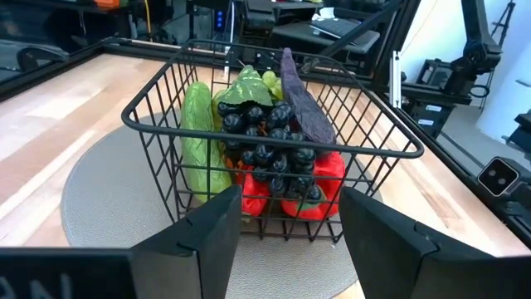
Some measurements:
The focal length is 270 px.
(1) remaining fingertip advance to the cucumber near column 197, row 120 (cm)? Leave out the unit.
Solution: 17.7
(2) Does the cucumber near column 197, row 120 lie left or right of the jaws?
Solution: left
